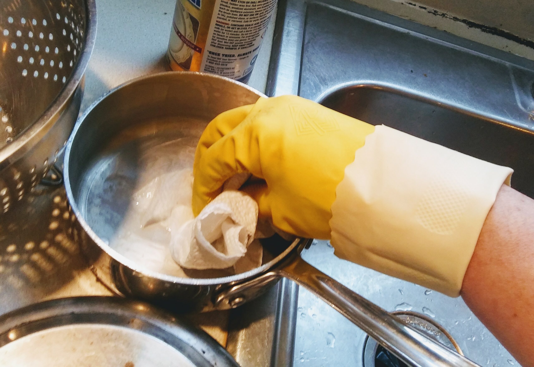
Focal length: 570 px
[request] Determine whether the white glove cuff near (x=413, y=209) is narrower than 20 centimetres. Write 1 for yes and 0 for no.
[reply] 1
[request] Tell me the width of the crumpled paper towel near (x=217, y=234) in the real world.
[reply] 7.3 centimetres
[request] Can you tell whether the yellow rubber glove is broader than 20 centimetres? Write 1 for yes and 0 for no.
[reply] 0
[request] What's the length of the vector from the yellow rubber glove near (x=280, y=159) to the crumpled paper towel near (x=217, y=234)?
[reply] 9.5 centimetres
